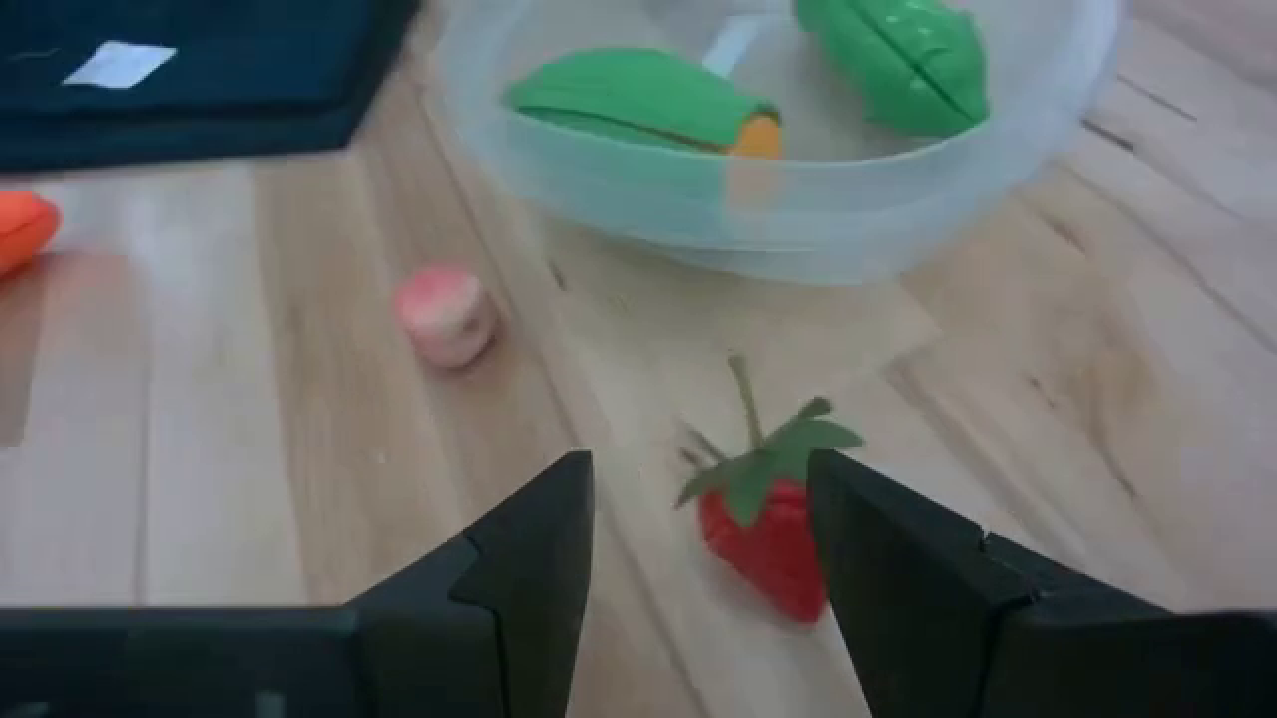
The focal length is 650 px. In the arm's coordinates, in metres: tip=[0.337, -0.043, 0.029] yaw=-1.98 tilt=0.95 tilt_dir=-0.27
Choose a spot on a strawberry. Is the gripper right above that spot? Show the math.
Strawberry: pixel (769, 523)
Going straight down, the gripper lands at: (714, 517)
Gap right in the image ≈ 0.011 m
Gap up in the image ≈ -0.002 m
Image right, in the arm's axes = (cos(yaw), sin(yaw)) = (cos(-1.98), sin(-1.98)) = (-0.398, -0.917)
Image up, in the arm's axes = (-sin(yaw), cos(yaw)) = (0.917, -0.398)
Move = gap right × image right + gap up × image up = 0.011 × (-0.398, -0.917) + (-0.002) × (0.917, -0.398) = (-0.006, -0.009) m
Target = tip + move = (0.337, -0.043) + (-0.006, -0.009) = (0.331, -0.052) m
Length of the move = √((-0.006)² + (-0.009)²) = 0.011 m
Lined up (within 0.02 m)? 0.011 < 0.02, so yes
